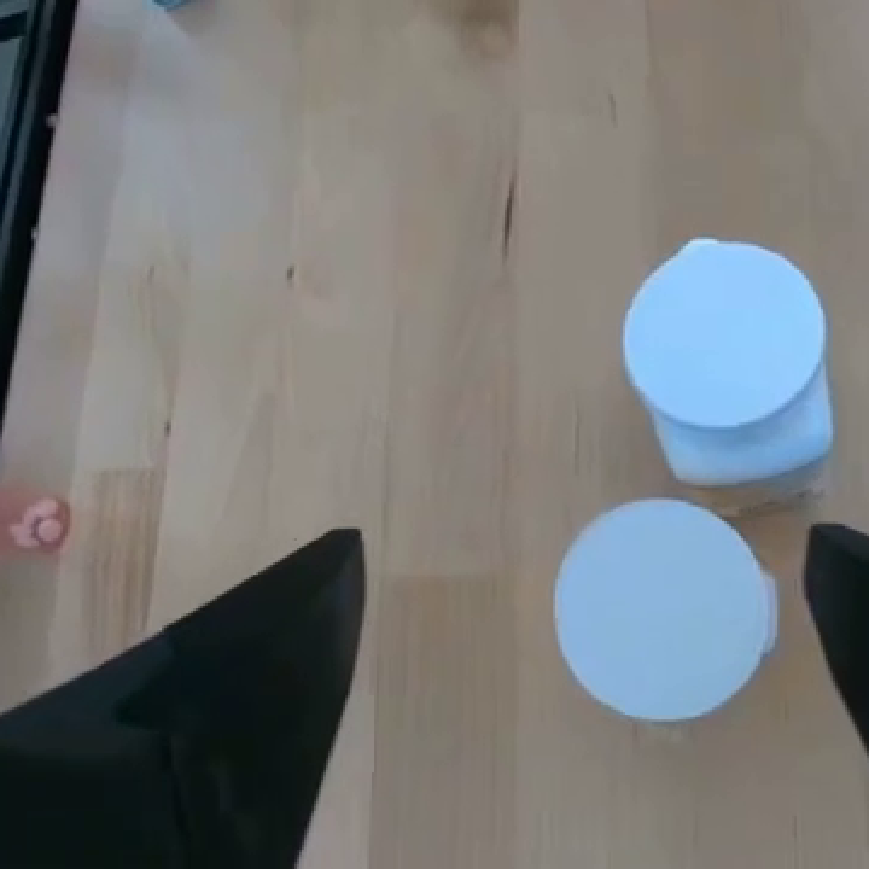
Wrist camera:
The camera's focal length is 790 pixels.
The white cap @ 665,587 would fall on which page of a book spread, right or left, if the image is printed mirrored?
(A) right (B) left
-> B
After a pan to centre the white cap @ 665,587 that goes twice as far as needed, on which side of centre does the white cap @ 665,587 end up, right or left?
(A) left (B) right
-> A
